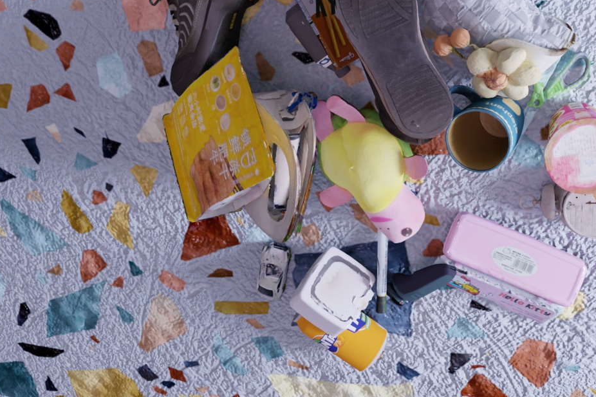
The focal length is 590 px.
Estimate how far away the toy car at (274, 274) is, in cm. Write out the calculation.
Opposite edges: (279, 243), (267, 298)
Actual span ≈ 9.3 cm
Apparent span = √((279 - 267)² + (298 - 243)²) = 56 px
Distance = focal length · actual span / apparent span = 590 · 9.3 / 56 = 98.0 cm
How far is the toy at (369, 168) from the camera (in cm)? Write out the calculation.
Opposite edges: (318, 101), (412, 236)
Actual span ≈ 22.9 cm
Apparent span = √((412 - 318)² + (236 - 101)²) = 165 px
Distance = focal length · actual span / apparent span = 590 · 22.9 / 165 = 81.9 cm
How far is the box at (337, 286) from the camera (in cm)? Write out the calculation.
Opposite edges: (357, 261), (312, 324)
Actual span ≈ 11.7 cm
Apparent span = √((357 - 312)² + (324 - 261)²) = 77 px
Distance = focal length · actual span / apparent span = 590 · 11.7 / 77 = 89.6 cm
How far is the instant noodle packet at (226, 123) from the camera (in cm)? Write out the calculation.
Opposite edges: (201, 74), (238, 210)
Actual span ≈ 18.1 cm
Apparent span = √((238 - 201)² + (210 - 74)²) = 141 px
Distance = focal length · actual span / apparent span = 590 · 18.1 / 141 = 75.7 cm
